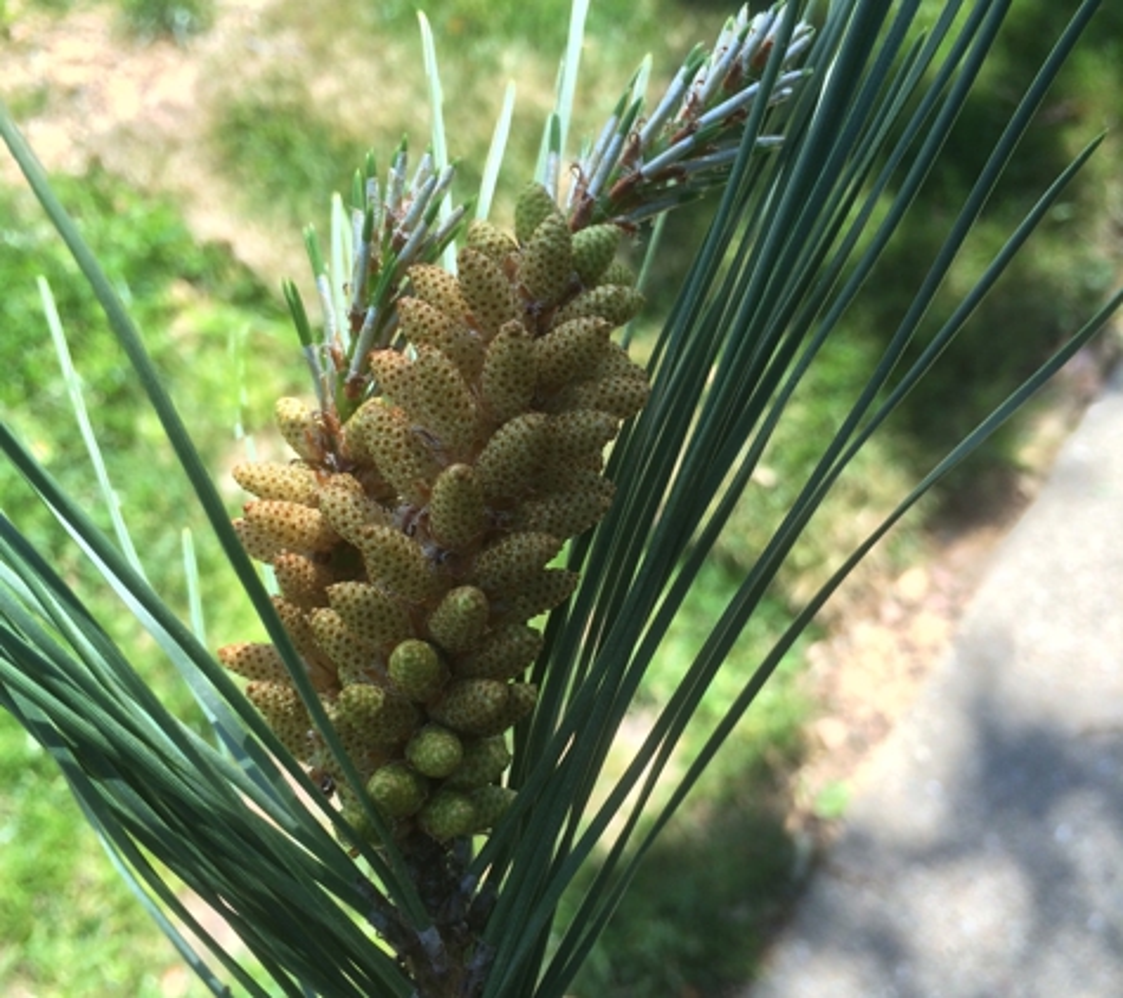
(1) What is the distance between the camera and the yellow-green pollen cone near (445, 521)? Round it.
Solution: 8in.
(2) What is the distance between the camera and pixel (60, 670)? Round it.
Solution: 8in.
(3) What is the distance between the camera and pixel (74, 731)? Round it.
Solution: 8in.
